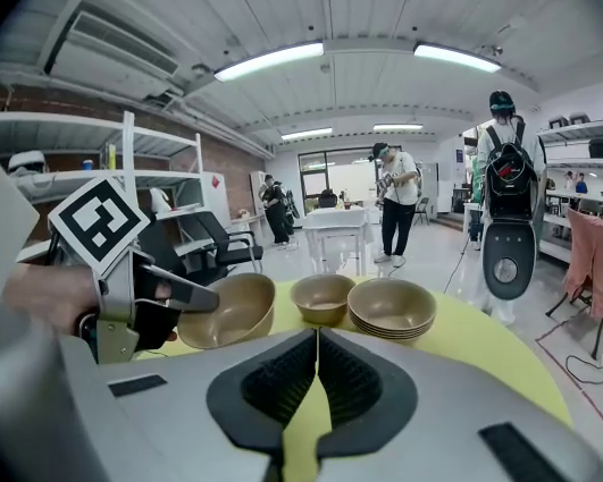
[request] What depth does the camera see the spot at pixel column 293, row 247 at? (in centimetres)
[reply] 367 centimetres.
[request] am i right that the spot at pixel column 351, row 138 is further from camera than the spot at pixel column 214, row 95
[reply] Yes.
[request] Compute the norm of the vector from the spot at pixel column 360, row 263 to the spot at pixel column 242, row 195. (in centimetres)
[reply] 331 centimetres.
